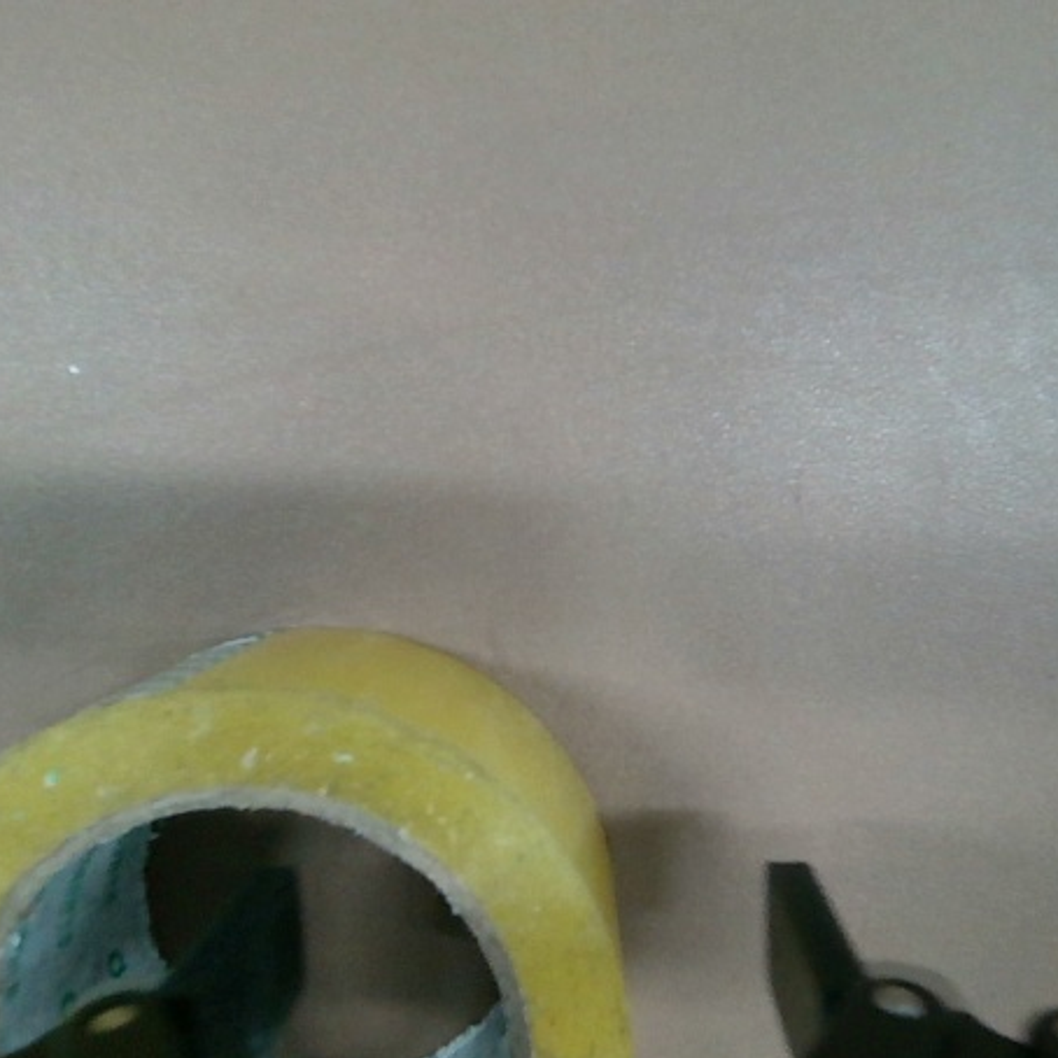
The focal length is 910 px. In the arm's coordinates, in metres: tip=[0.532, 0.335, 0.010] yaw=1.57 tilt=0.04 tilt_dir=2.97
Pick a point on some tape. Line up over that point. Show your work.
Tape: pixel (10, 921)
Spot straight below the gripper: (533, 891)
Offset right in the picture ≈ -0.072 m
Offset up in the picture ≈ 0.014 m (measured in the arm's xy plane; from this camera angle, the point appears below the landing spot)
Picture right, in the arm's axes = (cos(yaw), sin(yaw)) = (cos(1.57), sin(1.57)) = (0.001, 1.000)
Picture up, in the arm's axes = (-sin(yaw), cos(yaw)) = (-1.000, 0.001)
Move = offset right × picture right + offset up × picture up = -0.072 × (0.001, 1.000) + 0.014 × (-1.000, 0.001) = (-0.014, -0.072) m
New position = tip + move = (0.532, 0.335) + (-0.014, -0.072) = (0.518, 0.263) m
Length of the move = √((-0.014)² + (-0.072)²) = 0.073 m
Lined up before moving (within 0.02 m)? 0.073 ≥ 0.02, so no
